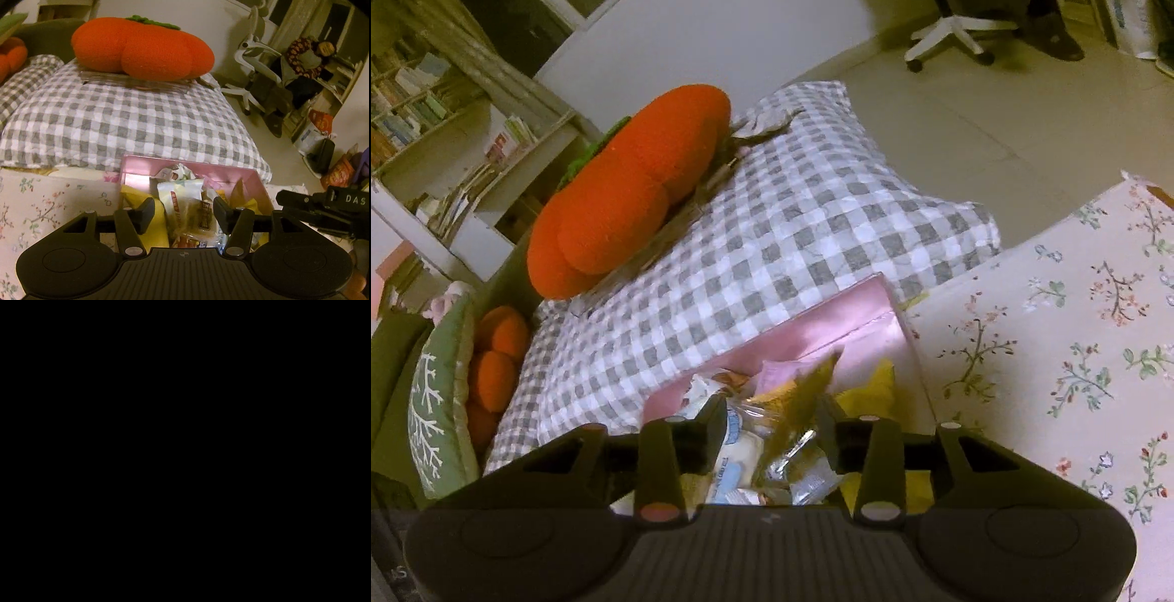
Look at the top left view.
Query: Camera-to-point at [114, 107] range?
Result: Its depth is about 26cm.
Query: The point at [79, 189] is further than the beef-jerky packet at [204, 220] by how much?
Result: Looks like 5cm.
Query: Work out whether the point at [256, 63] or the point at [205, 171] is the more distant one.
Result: The point at [256, 63] sits farther back.
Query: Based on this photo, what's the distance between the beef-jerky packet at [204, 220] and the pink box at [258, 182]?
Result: Somewhere around 18cm.
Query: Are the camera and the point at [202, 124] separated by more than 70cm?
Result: No.
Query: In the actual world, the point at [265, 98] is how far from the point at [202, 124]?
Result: It comes to 149cm.
